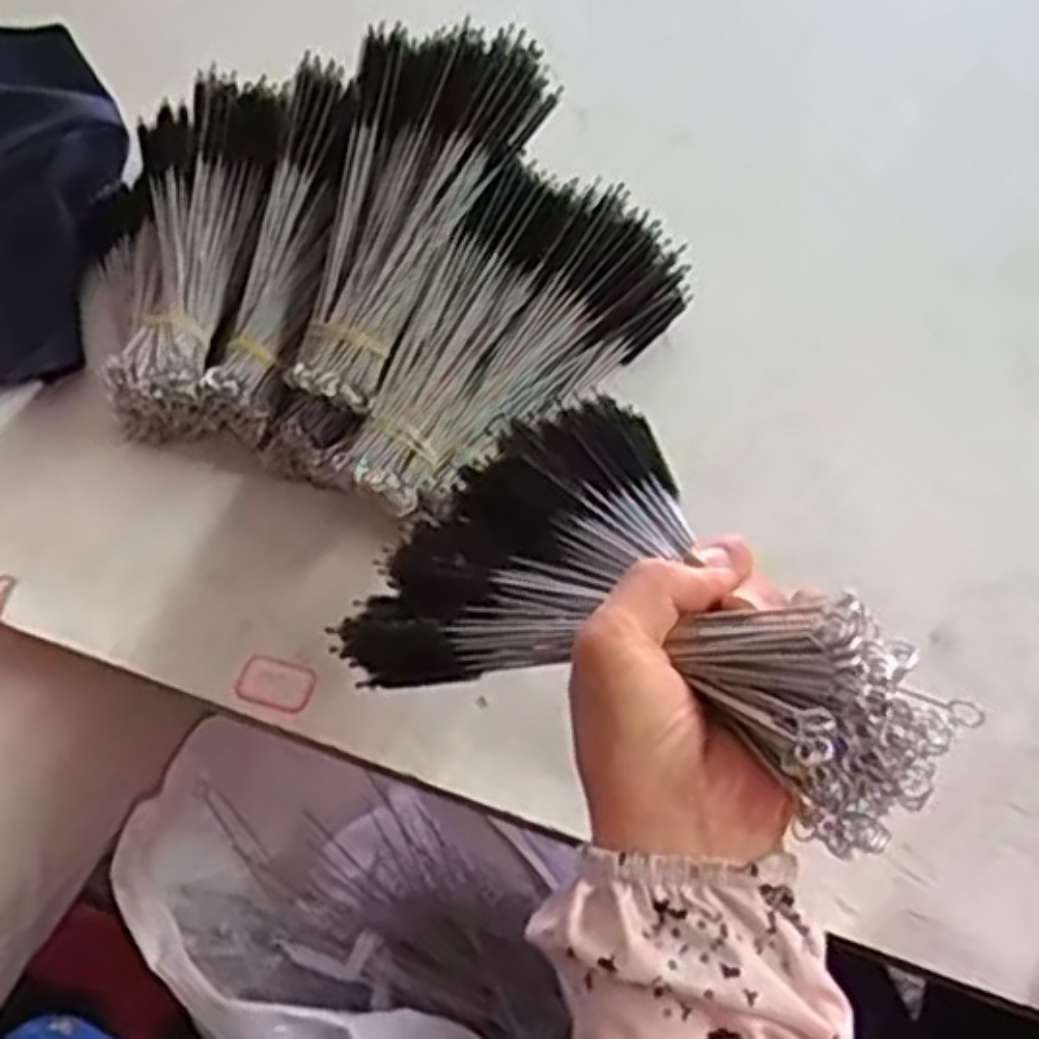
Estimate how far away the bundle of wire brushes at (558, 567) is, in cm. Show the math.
Edges: (450, 490), (879, 852)
Physical size ~ 18.8 cm
Size in pixels = sqrt((879 - 450)**2 + (852 - 490)**2) = 561 px
Focal length ~ 1110 px
Depth = focal length * physical size / size in pixels = 1110 * 18.8 / 561 = 37.2 cm
